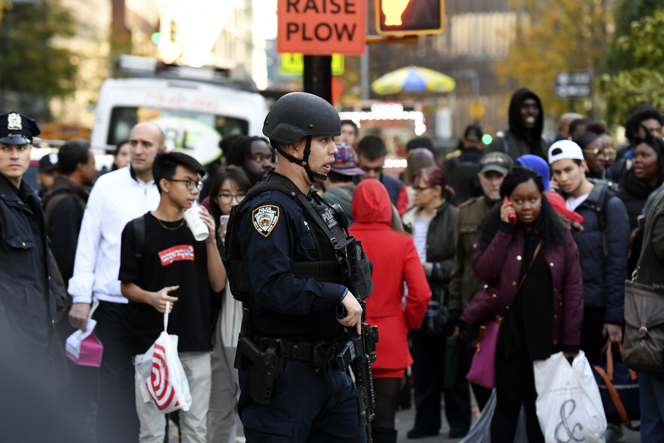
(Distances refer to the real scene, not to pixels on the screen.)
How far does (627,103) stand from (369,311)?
43.8 feet

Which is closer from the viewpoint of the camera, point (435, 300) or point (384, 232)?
point (384, 232)

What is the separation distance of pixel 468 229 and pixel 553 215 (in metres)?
2.51

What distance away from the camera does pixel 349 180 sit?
517 inches

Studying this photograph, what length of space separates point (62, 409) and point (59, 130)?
51.3m

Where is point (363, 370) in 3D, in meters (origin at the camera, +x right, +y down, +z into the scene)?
(0.15, 0.69, 8.00)

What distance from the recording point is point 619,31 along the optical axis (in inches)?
1756

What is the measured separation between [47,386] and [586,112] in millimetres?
62926

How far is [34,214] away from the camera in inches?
421

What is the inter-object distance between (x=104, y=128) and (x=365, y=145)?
798cm

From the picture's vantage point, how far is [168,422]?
12.7 metres

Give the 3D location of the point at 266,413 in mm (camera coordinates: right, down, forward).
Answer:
(-289, 849, 7634)

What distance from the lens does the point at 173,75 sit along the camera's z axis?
27627 mm

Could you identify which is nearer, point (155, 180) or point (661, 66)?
point (155, 180)

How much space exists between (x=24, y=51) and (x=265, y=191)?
71269 millimetres

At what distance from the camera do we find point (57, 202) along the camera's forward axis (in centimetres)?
1371

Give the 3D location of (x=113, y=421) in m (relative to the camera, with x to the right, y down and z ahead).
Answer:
(-1.43, 1.31, 11.30)

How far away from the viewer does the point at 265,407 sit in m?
7.67

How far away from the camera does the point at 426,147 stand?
21908 mm

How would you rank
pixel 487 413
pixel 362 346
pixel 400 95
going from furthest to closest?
pixel 400 95 → pixel 487 413 → pixel 362 346

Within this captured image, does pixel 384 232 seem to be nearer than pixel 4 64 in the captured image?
Yes

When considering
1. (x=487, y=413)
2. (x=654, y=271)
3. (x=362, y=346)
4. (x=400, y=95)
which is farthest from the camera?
(x=400, y=95)

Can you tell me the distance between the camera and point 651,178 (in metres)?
14.0
